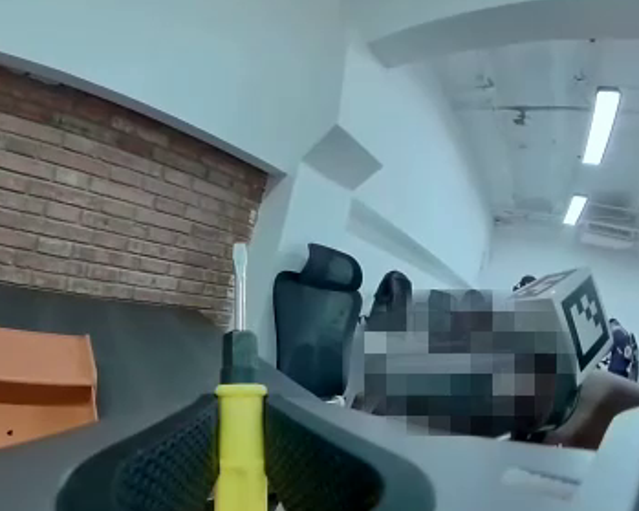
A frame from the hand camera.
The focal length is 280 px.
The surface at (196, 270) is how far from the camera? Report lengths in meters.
Close to 1.036 meters.
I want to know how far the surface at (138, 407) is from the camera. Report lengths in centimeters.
I'd say 34.0 centimeters.
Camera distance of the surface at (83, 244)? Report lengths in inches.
Around 26.7 inches.
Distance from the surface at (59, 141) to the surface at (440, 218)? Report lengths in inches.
About 115.1 inches, straight-line.
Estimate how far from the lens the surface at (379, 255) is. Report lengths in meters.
It's about 2.134 meters away.
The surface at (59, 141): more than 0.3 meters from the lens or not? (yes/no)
Yes
